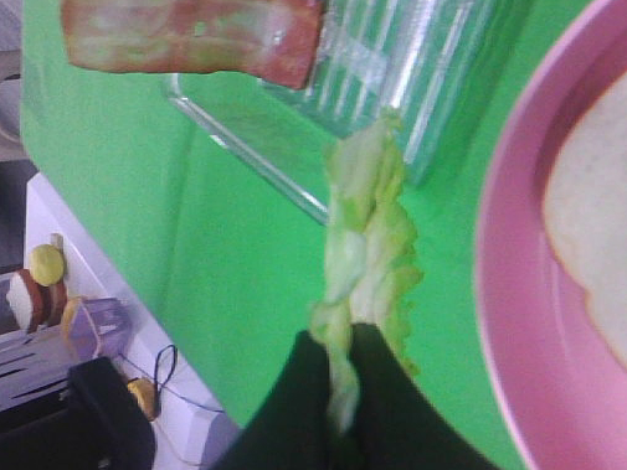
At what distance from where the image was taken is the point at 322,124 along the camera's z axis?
0.296 m

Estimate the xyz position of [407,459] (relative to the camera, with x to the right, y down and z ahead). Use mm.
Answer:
(11, 27, 75)

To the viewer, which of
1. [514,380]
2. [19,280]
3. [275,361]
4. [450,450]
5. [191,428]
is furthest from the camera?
[19,280]

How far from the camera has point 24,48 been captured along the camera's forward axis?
563mm

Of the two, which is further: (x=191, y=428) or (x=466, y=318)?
(x=191, y=428)

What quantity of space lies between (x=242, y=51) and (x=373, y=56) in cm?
6.3

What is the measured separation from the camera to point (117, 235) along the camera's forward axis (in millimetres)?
485

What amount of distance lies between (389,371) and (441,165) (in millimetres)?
165

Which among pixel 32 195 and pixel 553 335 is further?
pixel 32 195

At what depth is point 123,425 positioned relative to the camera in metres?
0.453

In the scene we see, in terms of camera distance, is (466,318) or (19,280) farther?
(19,280)

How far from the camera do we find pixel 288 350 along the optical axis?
0.347 metres

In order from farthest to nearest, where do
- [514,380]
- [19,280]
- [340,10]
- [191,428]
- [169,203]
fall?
[19,280] → [191,428] → [169,203] → [340,10] → [514,380]

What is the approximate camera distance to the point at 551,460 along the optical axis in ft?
0.659

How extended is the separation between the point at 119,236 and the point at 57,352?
721 millimetres

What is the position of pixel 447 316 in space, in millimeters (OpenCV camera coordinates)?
(56, 34, 261)

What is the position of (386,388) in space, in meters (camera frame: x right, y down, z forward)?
(0.011, 0.023, 0.093)

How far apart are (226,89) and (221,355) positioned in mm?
167

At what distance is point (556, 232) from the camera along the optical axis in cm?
19.4

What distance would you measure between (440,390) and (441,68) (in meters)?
0.136

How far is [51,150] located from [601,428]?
498 mm

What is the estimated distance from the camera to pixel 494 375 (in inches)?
7.90

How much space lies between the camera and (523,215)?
19.7cm
